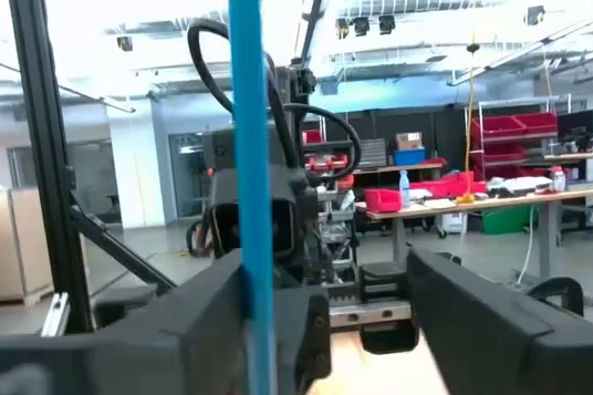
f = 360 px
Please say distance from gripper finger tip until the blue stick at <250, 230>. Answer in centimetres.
3.3
